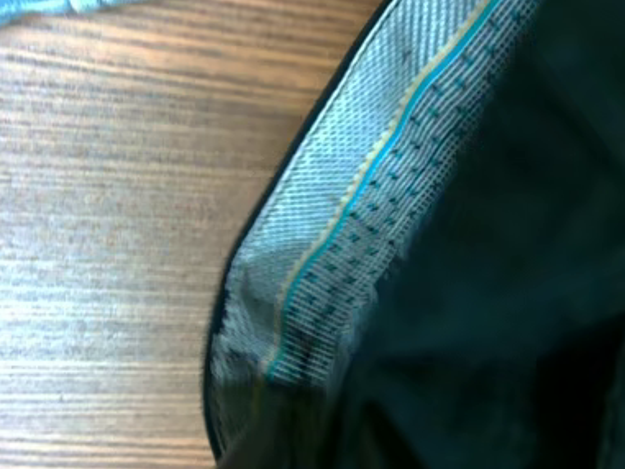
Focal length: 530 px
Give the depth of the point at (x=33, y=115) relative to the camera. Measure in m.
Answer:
0.136m
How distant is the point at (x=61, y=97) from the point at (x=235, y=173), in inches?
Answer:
1.9in
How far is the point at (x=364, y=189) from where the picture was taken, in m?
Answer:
0.144m
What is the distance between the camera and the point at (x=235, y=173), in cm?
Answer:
14.8cm
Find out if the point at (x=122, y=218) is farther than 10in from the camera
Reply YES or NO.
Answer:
NO
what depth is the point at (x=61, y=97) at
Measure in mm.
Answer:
135mm
